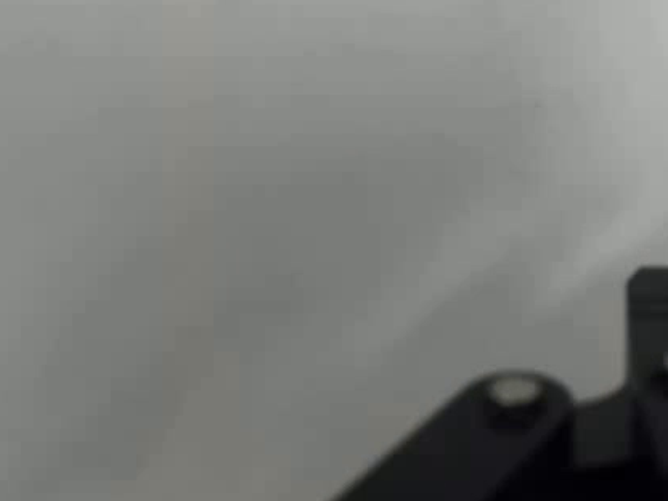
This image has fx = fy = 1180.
Q: how far is the spot at (122, 482) from the spot at (643, 191) in real life
Roughly is fine.
A: Around 11 centimetres, point to point.
Q: Is distance camera to the spot at (172, 103) smaller than 40 centimetres? True or false?
A: True.
Q: I need the actual distance from the spot at (456, 24) to the spot at (61, 405), not the on-screen one. Roughly is fine.
A: 10 centimetres or so.
Q: Could you estimate how far the spot at (61, 405) is from the camera? Roughly is fine.
A: Somewhere near 23 centimetres.
Q: From where this photo was taken, how far away is the spot at (456, 24)? Roughly is fine.
A: Depth: 22 centimetres.
Q: Give me the range from the camera to the spot at (643, 191). Roughly is fine.
A: Somewhere near 22 centimetres.
